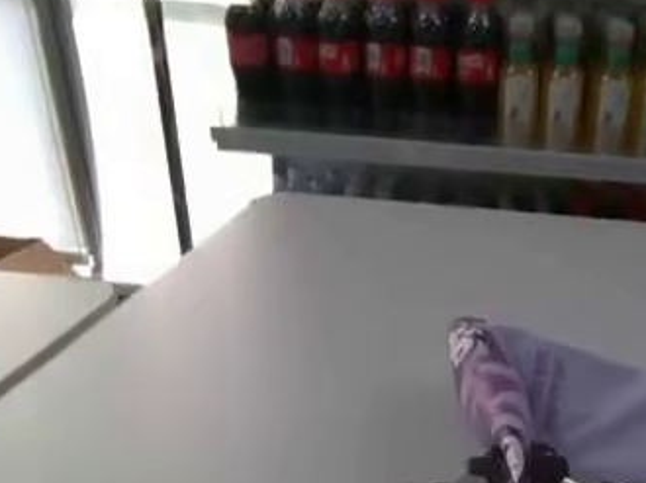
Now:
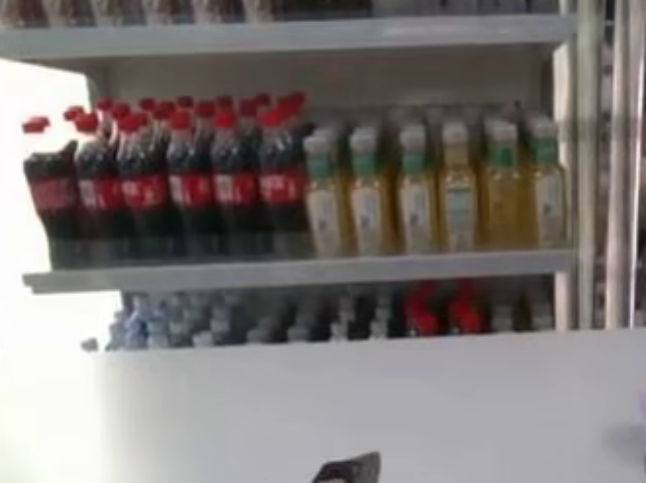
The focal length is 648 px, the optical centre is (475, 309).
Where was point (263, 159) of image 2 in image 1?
[465, 35]
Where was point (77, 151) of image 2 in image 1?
[277, 7]
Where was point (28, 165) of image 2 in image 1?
[230, 16]
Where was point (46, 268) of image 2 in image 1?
[231, 124]
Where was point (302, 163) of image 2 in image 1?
[502, 44]
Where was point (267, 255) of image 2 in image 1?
[454, 137]
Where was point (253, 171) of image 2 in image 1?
[453, 47]
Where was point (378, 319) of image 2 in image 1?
hidden
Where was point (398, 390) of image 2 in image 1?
out of view
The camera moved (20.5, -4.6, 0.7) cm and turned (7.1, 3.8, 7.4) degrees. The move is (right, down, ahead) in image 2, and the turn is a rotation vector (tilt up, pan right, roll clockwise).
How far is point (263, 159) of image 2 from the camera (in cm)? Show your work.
Same point in image 1: (465, 35)
Lens distortion: small
Without the rotation = (465, 35) rotated by (-7.1, -3.8, -7.4) degrees = (394, 130)
Parallax in x = 394 - 263 = 131 px
Pixels from centre = 394 - 475 = -81 px
Depth = (focal length × move right - pixels from centre × move ahead) / parallax = (648 × 20.5 - (-81) × 0.7) / 131 = (13284 - (-56.7)) / 131 = 13340.7 / 131 = 101.8 cm
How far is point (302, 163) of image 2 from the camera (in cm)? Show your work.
Same point in image 1: (502, 44)
Lens distortion: small
Without the rotation = (502, 44) rotated by (-7.1, -3.8, -7.4) degrees = (431, 135)
Parallax in x = 431 - 302 = 129 px
Pixels from centre = 431 - 475 = -44 px
Depth = (focal length × move right - pixels from centre × move ahead) / parallax = (648 × 20.5 - (-44) × 0.7) / 129 = (13284 - (-30.8)) / 129 = 13314.8 / 129 = 103.2 cm
